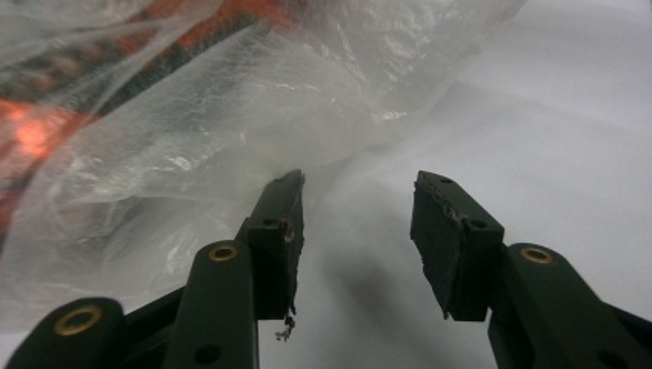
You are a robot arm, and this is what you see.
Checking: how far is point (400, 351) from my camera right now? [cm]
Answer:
11.7 centimetres.
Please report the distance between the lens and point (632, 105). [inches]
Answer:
About 6.8 inches from the camera.
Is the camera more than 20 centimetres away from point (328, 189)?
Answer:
No
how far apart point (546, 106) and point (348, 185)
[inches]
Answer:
Best guess: 4.5 inches.
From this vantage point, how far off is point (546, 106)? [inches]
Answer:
It's about 6.8 inches away.
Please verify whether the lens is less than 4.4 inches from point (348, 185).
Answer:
No
